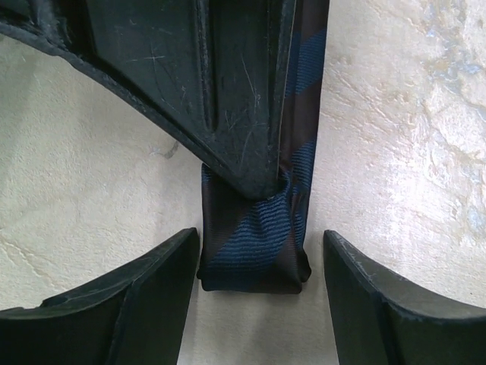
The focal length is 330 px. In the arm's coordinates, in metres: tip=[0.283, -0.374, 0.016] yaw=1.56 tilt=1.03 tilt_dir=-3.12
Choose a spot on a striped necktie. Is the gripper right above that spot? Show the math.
Striped necktie: pixel (252, 255)
Going straight down, the gripper lands at: (259, 237)
Offset right in the picture ≈ -0.001 m
Offset up in the picture ≈ -0.007 m
Picture right, in the arm's axes = (cos(yaw), sin(yaw)) = (cos(1.56), sin(1.56)) = (0.011, 1.000)
Picture up, in the arm's axes = (-sin(yaw), cos(yaw)) = (-1.000, 0.011)
Move = offset right × picture right + offset up × picture up = -0.001 × (0.011, 1.000) + (-0.007) × (-1.000, 0.011) = (0.007, -0.001) m
Goal = tip + move = (0.283, -0.374) + (0.007, -0.001) = (0.290, -0.375) m
Distance to move = √(0.007² + (-0.001)²) = 0.007 m
Lined up (within 0.02 m)? 0.007 < 0.02, so yes
